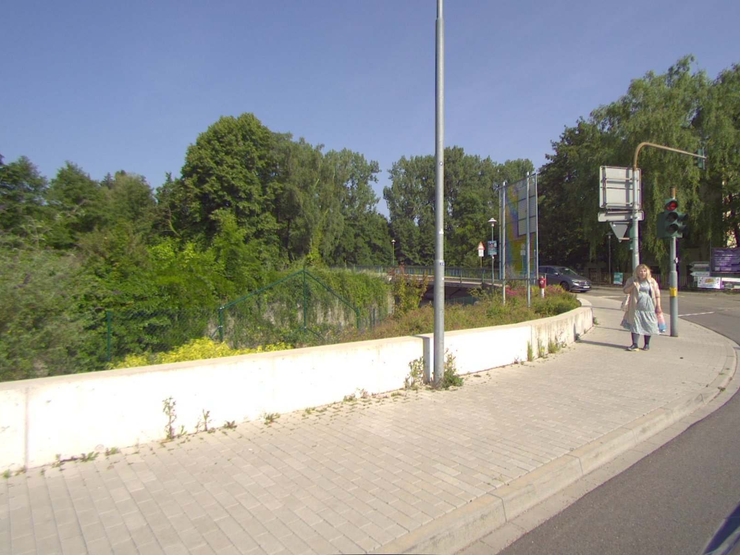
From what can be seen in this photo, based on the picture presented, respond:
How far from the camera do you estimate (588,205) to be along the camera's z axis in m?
34.2

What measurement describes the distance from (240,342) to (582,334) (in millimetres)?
17141

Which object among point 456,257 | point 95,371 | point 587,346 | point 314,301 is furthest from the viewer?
point 456,257

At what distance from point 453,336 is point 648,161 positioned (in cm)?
3150

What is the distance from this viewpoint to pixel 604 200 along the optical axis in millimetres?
16788

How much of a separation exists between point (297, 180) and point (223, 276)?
26.5 metres

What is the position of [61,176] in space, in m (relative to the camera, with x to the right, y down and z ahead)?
(-28.95, -9.14, 44.04)

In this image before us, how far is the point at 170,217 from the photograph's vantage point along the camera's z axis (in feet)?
165

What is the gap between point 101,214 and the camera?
45.1m

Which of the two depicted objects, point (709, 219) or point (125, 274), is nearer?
point (125, 274)

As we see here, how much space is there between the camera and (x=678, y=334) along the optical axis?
10.7m

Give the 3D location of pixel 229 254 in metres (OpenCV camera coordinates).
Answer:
(-6.90, -1.12, 22.82)

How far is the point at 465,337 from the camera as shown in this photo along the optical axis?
639 centimetres

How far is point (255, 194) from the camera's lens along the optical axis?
45.3m

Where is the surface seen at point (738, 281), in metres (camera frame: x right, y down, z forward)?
(25.91, 0.29, 31.44)

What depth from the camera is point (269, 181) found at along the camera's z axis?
48.1 meters

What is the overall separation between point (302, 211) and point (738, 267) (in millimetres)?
37442

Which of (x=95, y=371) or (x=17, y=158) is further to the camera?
(x=17, y=158)

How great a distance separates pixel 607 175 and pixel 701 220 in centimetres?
2088

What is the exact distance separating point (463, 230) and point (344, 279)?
40342 millimetres

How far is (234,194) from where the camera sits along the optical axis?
45392 mm

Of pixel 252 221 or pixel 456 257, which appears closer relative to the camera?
pixel 252 221

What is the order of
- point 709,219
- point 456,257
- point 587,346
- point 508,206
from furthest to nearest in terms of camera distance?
point 456,257, point 709,219, point 508,206, point 587,346
